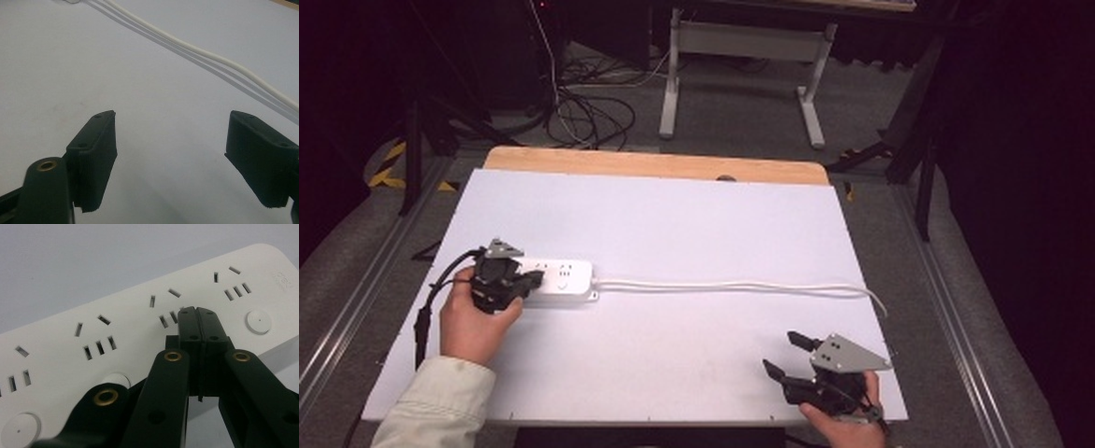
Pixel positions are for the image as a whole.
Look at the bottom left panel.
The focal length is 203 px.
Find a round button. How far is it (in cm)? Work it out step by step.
Position in the image: (258, 321)
Edges: (246, 322), (271, 322)
Apparent span = 271 - 246 = 25 px
Physical span ≈ 1.4 cm
Distance = focal length × physical span / apparent span = 203 × 1.4 / 25 = 11.4 cm
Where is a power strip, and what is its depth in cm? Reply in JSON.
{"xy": [123, 317], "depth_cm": 10.9}
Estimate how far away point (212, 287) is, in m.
0.120
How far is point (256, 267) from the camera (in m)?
0.128
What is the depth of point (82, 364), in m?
0.098
